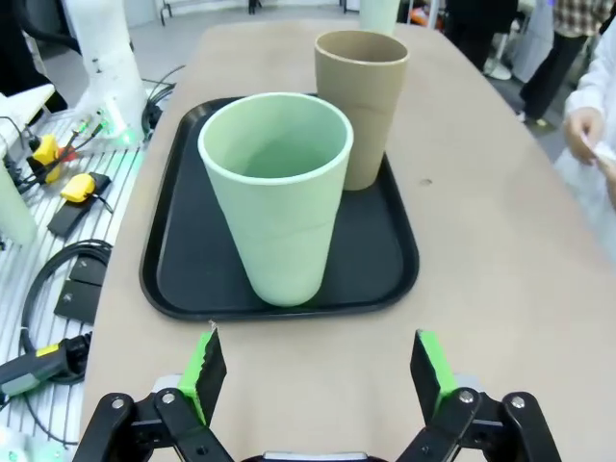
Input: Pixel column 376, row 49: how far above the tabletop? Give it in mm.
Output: It's 145 mm up.
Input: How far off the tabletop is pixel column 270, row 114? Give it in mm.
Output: Its height is 147 mm.
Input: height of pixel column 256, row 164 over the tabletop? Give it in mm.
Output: It's 108 mm up.
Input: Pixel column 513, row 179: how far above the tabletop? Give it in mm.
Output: Its height is 0 mm.
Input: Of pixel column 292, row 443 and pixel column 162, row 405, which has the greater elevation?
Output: Pixel column 162, row 405 is higher.
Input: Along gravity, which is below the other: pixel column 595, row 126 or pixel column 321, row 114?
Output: It's pixel column 595, row 126.
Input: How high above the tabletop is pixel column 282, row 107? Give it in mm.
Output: Its height is 151 mm.
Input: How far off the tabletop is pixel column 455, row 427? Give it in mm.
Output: It's 183 mm up.
